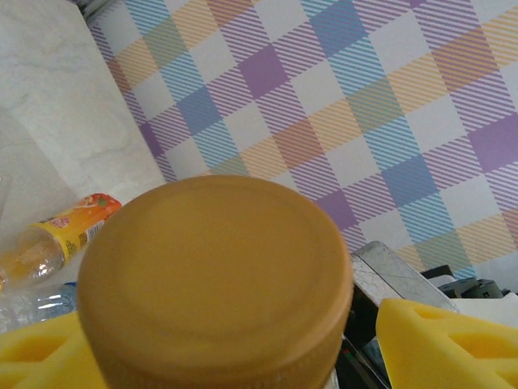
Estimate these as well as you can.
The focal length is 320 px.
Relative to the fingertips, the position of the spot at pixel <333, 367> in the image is lower.
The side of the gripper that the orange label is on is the left.
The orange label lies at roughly 38.7 cm from the camera.
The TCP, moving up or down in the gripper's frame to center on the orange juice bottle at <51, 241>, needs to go 12.9 cm down.
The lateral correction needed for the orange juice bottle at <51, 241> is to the left.
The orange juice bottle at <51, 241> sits 35.4 cm from the camera.
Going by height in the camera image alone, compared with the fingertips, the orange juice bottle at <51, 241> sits higher.
